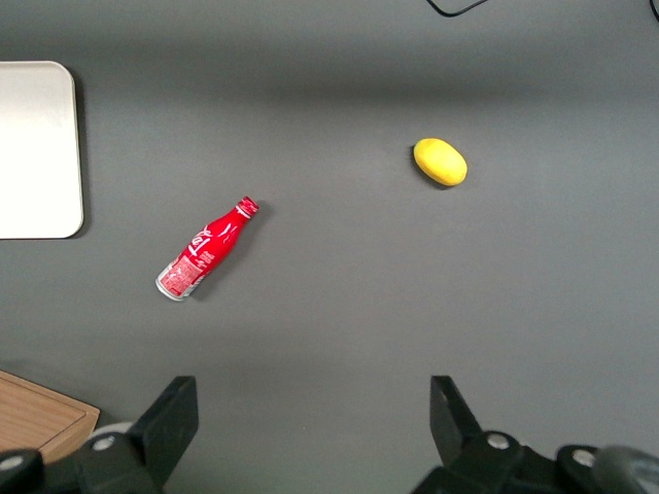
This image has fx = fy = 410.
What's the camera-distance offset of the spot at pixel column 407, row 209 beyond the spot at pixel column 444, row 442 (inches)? ~18.3 in.
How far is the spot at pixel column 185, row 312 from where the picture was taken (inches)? ~23.7 in.
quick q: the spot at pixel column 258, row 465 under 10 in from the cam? No.
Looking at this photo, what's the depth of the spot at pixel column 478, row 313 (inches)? ~24.0 in.
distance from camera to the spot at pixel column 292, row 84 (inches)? ~22.6 in.
